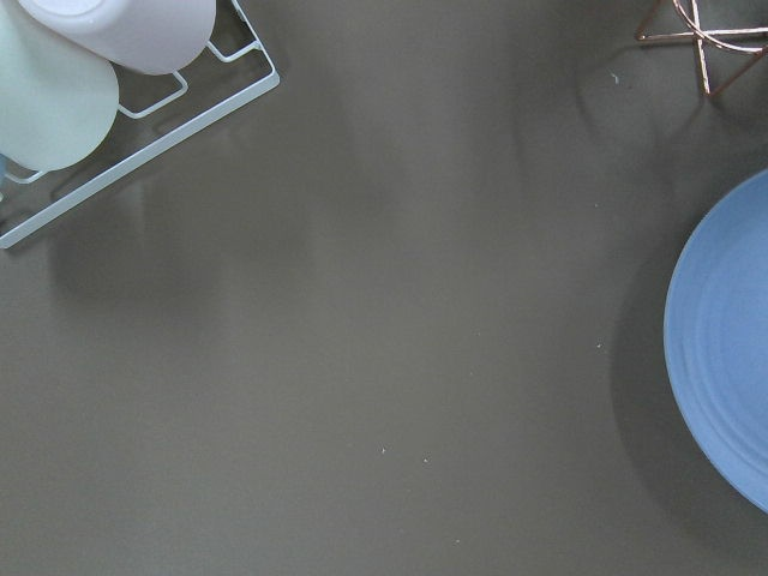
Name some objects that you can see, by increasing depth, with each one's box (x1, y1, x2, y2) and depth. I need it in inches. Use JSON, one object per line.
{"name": "white cup", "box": [19, 0, 216, 74], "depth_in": 10.4}
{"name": "white cup", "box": [0, 0, 119, 170], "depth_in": 10.6}
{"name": "blue plate", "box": [664, 170, 768, 511], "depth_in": 13.6}
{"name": "copper wire stand", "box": [635, 0, 768, 97], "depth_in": 14.5}
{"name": "white dish rack", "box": [0, 0, 280, 250], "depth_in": 15.0}

